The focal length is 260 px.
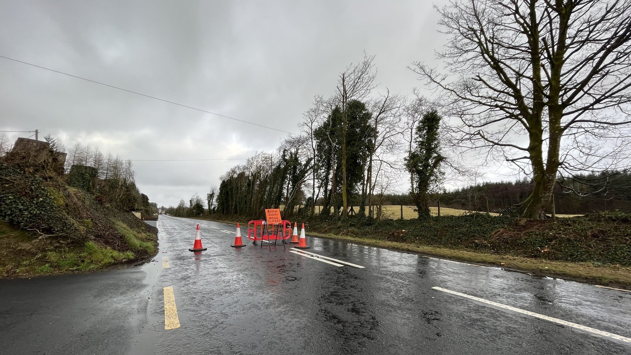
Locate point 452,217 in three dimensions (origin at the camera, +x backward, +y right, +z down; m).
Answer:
(-14.09, 7.34, 2.17)

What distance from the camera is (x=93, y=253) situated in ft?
21.9

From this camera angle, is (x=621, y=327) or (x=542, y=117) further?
(x=542, y=117)

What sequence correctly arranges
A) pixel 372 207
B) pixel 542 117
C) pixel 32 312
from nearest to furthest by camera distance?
1. pixel 32 312
2. pixel 542 117
3. pixel 372 207

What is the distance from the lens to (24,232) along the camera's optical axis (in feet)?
20.5

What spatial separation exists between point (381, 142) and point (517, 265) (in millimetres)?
13858

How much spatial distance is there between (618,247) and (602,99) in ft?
16.9

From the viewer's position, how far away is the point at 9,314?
3424 millimetres

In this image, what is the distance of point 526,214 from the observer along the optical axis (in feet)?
35.9

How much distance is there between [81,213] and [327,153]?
18728mm

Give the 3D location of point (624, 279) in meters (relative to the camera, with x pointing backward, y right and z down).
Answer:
(-5.55, 6.52, 2.14)

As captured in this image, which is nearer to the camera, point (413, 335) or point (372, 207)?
point (413, 335)

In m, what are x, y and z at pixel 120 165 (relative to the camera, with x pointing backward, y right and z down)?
(-44.31, -32.78, -1.96)

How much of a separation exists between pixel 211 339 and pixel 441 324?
273 cm

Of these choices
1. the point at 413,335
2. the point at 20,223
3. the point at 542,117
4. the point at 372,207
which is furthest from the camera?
the point at 372,207

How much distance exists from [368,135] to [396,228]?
9734 millimetres

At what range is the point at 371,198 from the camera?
1919 centimetres

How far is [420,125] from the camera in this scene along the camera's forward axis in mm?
16938

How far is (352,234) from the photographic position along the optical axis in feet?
53.3

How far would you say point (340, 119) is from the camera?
22953 mm

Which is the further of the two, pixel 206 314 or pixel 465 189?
pixel 465 189

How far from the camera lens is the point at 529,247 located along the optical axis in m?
8.65

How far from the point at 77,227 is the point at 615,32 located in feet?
57.4
